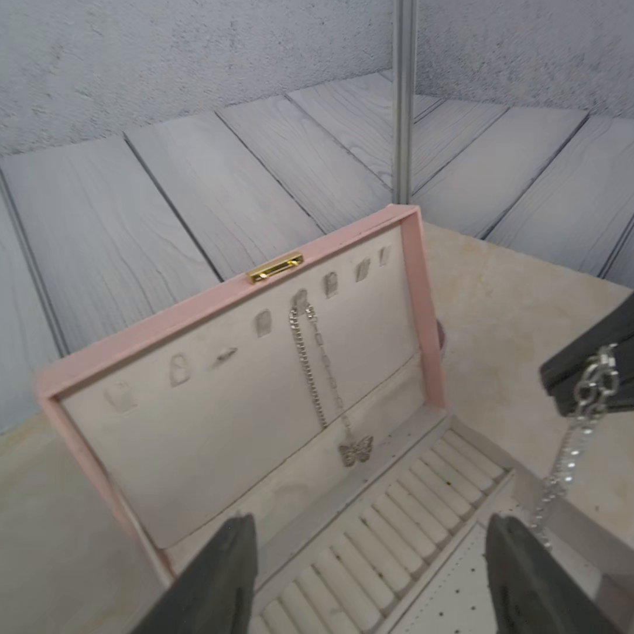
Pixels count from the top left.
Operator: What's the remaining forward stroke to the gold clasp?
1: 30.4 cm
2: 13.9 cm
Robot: 2
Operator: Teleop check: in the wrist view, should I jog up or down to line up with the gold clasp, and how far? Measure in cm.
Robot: Up by 0.4 cm
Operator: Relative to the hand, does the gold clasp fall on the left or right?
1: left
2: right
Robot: 1
